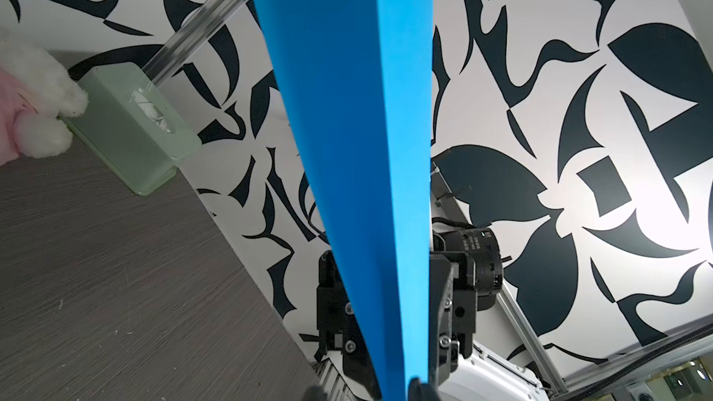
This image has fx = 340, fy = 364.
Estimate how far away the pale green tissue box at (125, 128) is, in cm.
58.7
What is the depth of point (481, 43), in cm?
64.9
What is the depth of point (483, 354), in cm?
39.0
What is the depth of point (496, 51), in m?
0.646
